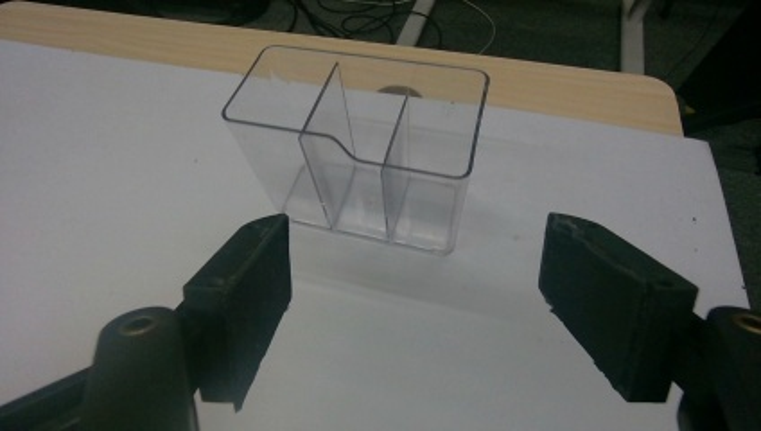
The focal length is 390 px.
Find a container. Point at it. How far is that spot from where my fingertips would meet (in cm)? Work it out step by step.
Where the fingertips would meet: at (410, 237), depth ~ 11.2 cm
Container: at (352, 124), depth ~ 26.7 cm
Ahead = object depth - fingertip depth = 26.7 - 11.2 = 15.5 cm
Right of the fingertips ~ -2.7 cm
Down from the fingertips ~ -6.8 cm
Straight-line distance = sqrt(ahead**2 + right**2 + down**2) = sqrt(15.5**2 + (-2.7)**2 + (-6.8)**2) = 17.1 cm
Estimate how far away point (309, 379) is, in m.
0.224
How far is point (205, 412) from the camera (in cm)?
21.8
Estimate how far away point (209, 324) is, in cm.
6.5
